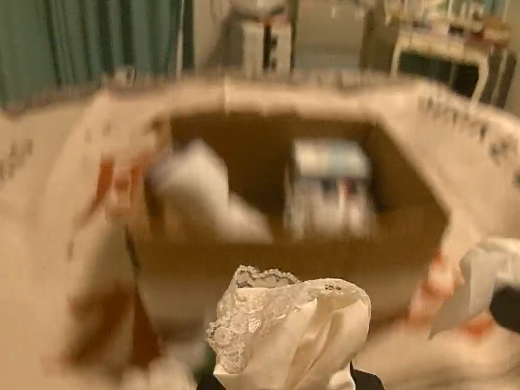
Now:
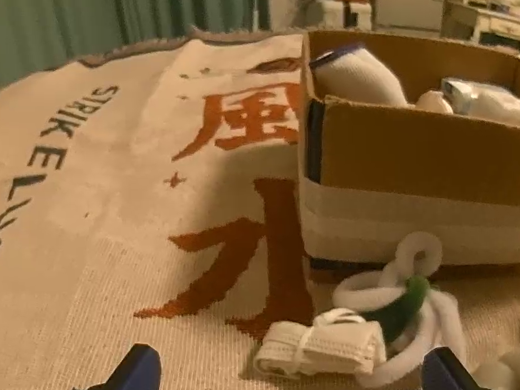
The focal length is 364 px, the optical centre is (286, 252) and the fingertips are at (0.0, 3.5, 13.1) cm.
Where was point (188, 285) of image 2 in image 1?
[77, 337]
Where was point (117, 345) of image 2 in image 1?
[32, 384]
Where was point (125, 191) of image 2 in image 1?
[33, 261]
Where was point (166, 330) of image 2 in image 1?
[62, 373]
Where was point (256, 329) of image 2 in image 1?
[121, 371]
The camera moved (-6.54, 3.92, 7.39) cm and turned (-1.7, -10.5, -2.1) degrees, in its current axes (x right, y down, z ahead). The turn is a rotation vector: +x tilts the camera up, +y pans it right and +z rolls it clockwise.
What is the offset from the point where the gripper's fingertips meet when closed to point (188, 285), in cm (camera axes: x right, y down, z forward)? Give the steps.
In image 1: (77, 337)
Lens distortion: too large to triangulate
Depth by eye ~ 21.9 cm
Right of the camera ~ -6.1 cm
Down from the camera ~ 2.0 cm
From the fingertips = (right, down, depth) - fingertips = (-6.1, 2.0, 21.9) - (0.0, 3.5, 13.1) = (-6.1, -1.5, 8.8) cm
If I closed now, would that point be between the fingertips? no
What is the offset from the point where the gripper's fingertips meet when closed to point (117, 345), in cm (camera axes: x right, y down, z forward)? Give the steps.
In image 1: (32, 384)
Lens distortion: too large to triangulate
Depth by eye ~ 16.7 cm
Right of the camera ~ -8.6 cm
Down from the camera ~ 4.7 cm
From the fingertips = (right, down, depth) - fingertips = (-8.6, 4.7, 16.7) - (0.0, 3.5, 13.1) = (-8.6, 1.2, 3.6) cm
If I closed now, would that point be between the fingertips? no
